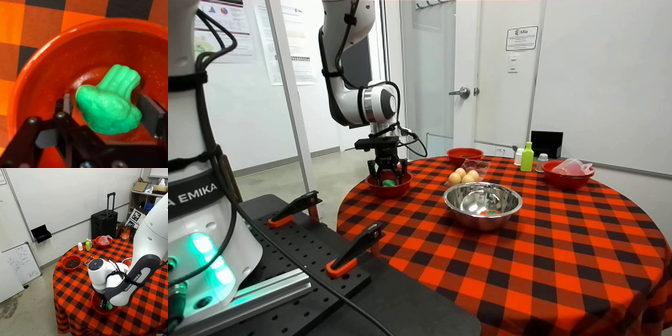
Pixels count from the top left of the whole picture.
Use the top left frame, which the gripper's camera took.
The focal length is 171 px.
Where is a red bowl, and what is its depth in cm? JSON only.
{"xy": [35, 57], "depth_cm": 12.4}
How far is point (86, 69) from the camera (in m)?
0.169
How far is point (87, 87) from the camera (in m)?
0.142
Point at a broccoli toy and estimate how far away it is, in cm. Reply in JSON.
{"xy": [109, 102], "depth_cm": 12.8}
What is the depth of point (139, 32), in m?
0.116
